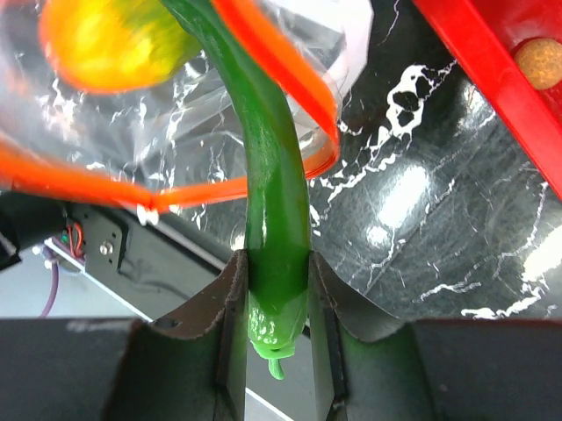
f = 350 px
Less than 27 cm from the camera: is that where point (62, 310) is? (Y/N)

N

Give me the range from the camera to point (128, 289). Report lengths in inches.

Depth: 15.9 in.

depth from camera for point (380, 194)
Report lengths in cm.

It's 24.3 cm away.

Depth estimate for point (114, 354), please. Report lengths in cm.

Estimated at 3.2 cm.

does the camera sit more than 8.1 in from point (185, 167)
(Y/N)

Y

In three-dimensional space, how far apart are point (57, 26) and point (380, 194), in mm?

Around 204 mm.

